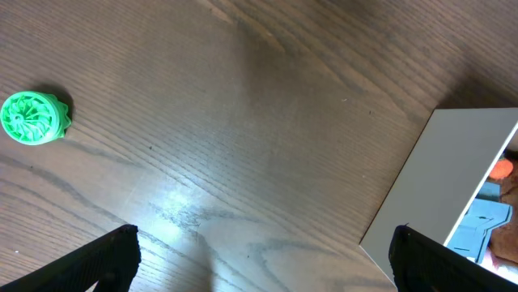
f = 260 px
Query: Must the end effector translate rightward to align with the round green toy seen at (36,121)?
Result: no
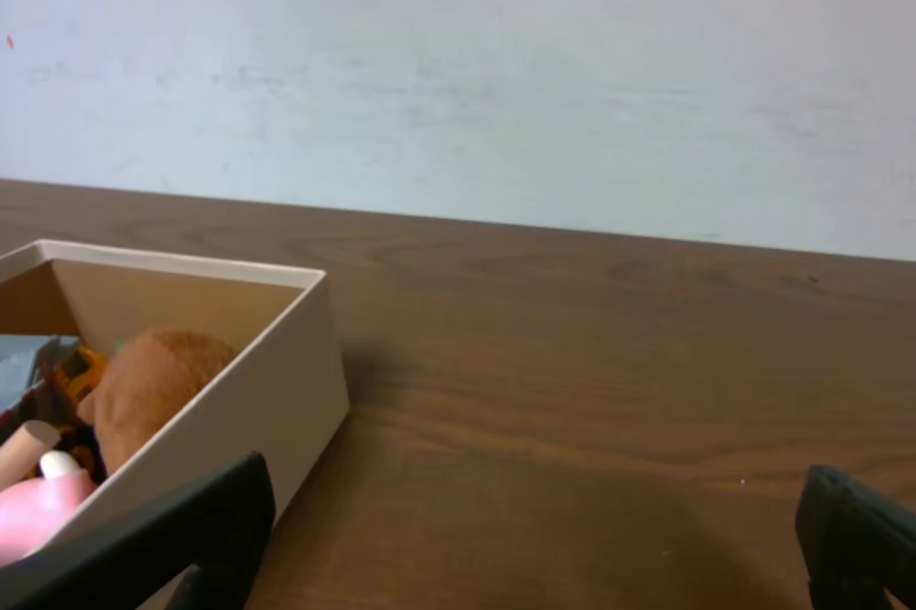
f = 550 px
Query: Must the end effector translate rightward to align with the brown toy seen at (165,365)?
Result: no
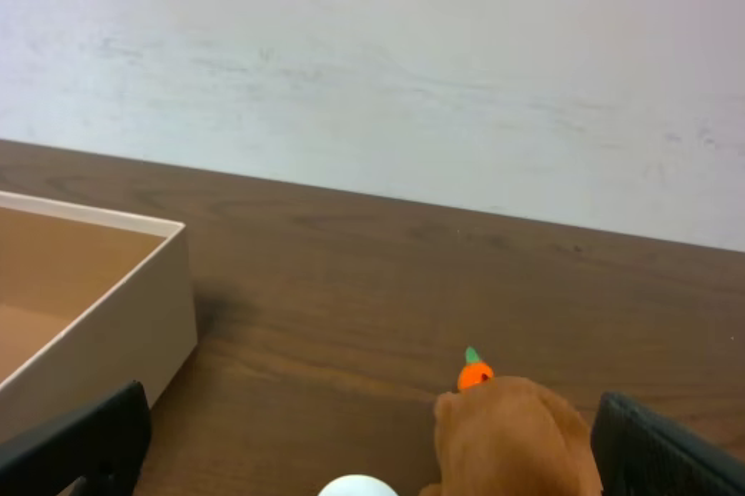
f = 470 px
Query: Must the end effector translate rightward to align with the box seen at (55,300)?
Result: no
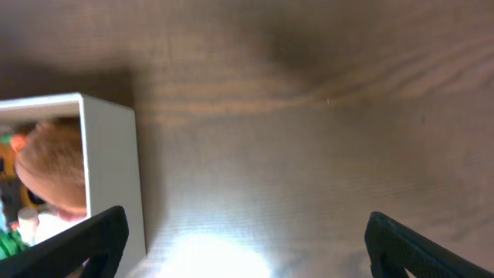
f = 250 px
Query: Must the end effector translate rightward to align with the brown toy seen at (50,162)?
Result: no
